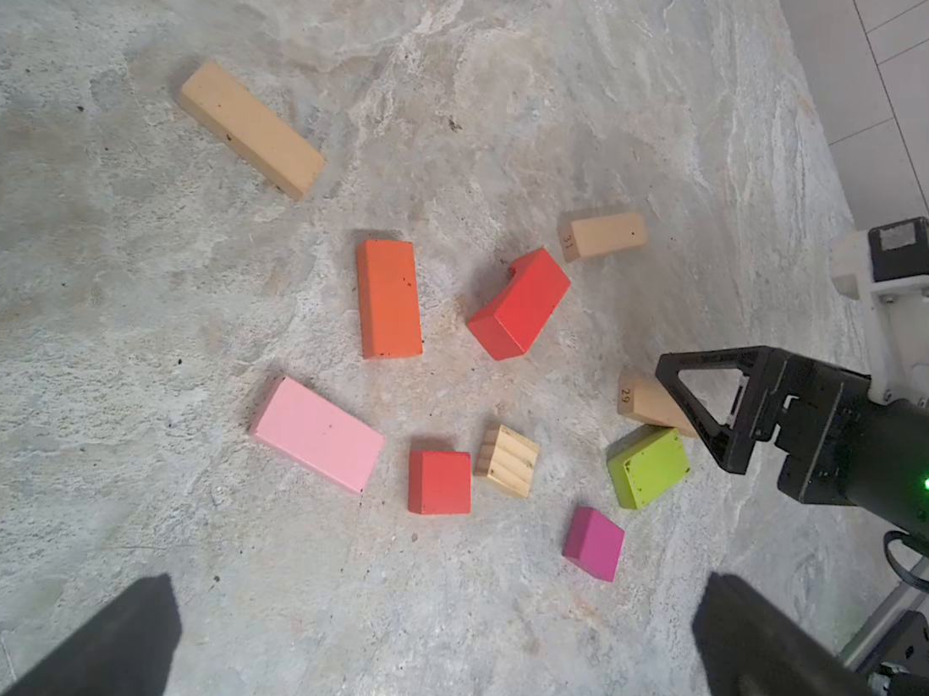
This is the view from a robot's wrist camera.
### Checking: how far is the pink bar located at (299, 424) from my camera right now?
~27.0 cm

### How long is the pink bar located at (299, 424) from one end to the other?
~6.0 cm

